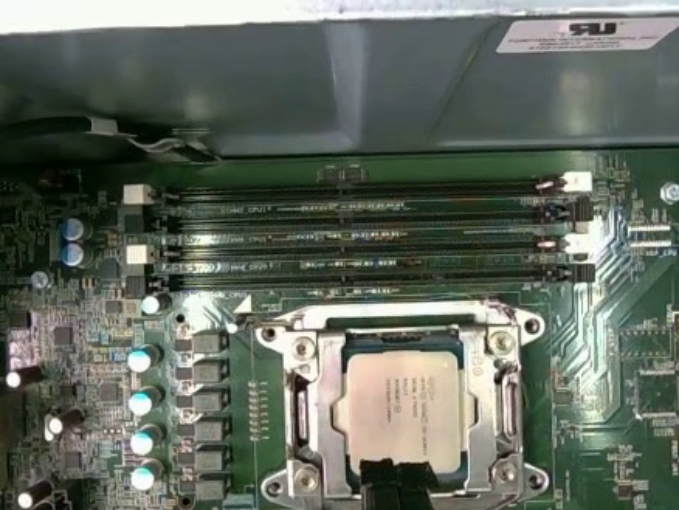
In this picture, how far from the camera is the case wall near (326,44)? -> 0.118 meters
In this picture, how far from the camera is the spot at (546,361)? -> 0.218 meters
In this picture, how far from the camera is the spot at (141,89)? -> 0.152 meters
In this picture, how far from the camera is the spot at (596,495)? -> 0.218 meters
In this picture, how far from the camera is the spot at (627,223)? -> 0.217 meters
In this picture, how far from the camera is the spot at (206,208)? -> 0.220 meters
